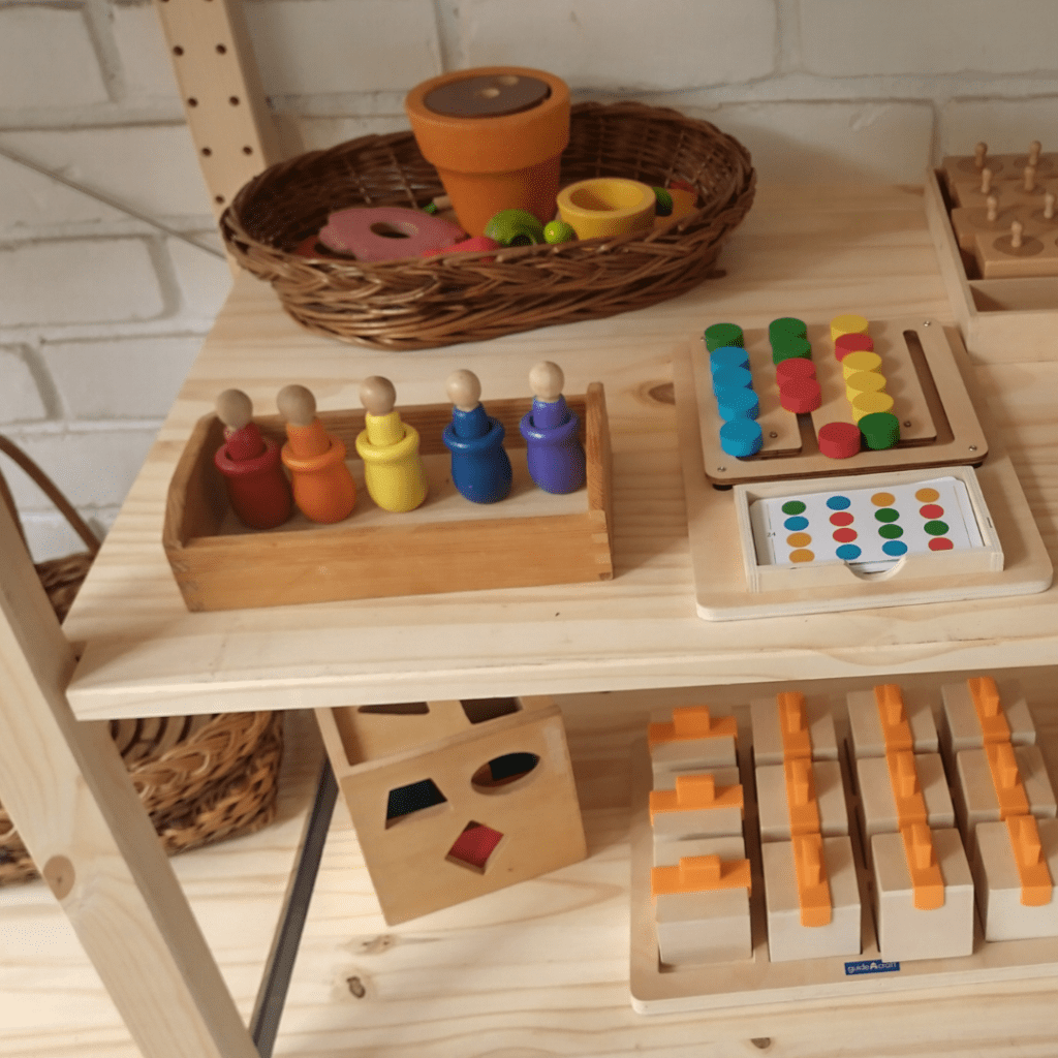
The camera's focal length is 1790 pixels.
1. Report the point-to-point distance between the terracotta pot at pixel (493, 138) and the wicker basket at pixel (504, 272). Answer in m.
0.111
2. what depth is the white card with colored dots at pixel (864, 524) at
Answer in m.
0.886
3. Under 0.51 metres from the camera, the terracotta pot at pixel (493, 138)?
no
